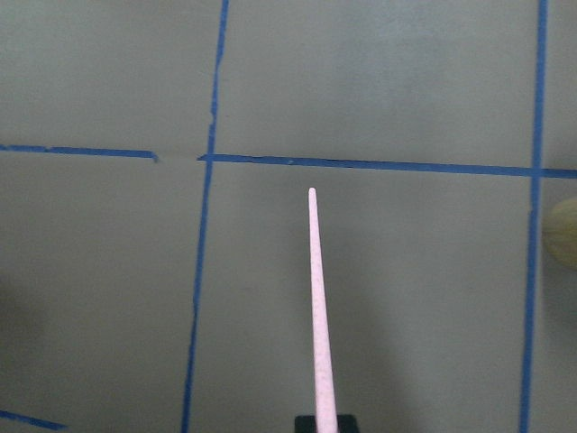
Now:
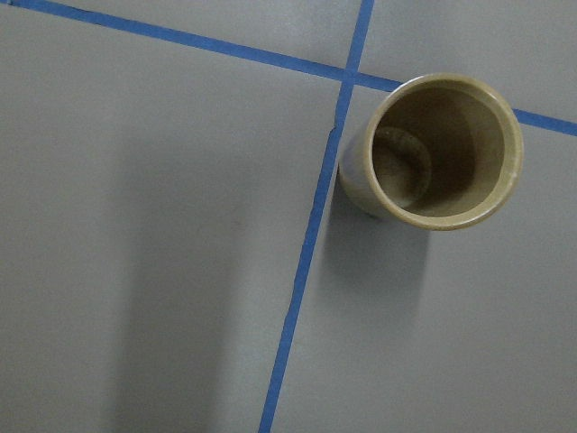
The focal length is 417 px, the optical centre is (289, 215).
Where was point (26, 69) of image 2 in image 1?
[306, 204]
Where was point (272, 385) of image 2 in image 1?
[520, 410]
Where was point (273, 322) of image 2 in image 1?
[512, 360]
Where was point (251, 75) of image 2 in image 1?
[462, 183]
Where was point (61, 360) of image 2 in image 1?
[355, 402]
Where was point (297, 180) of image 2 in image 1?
[510, 252]
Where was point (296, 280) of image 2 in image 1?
[524, 326]
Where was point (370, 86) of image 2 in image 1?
[554, 176]
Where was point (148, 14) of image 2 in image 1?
[382, 156]
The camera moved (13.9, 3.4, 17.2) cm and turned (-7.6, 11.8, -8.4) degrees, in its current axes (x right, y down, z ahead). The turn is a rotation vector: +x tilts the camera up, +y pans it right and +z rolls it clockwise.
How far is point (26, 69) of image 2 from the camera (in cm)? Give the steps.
Same point in image 1: (306, 204)
Lens distortion: small
Corrected for the turn = (306, 204) rotated by (7.6, -11.8, 8.4) degrees = (225, 144)
Parallax in x = 225 - 26 = 199 px
Pixels from centre = 225 - 289 = -64 px
Depth = (focal length · move right - pixels from centre · move ahead) / parallax = (417 · 13.9 - (-64) · 17.2) / 199 = (5796.3 - (-1100.8)) / 199 = 6897.1 / 199 = 34.7 cm
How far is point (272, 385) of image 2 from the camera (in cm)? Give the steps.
Same point in image 1: (520, 410)
Lens distortion: small
Corrected for the turn = (520, 410) rotated by (7.6, -11.8, 8.4) degrees = (387, 356)
Parallax in x = 387 - 272 = 115 px
Pixels from centre = 387 - 289 = 98 px
Depth = (focal length · move right - pixels from centre · move ahead) / parallax = (417 · 13.9 - 98 · 17.2) / 115 = (5796.3 - 1685.6) / 115 = 4110.7 / 115 = 35.7 cm
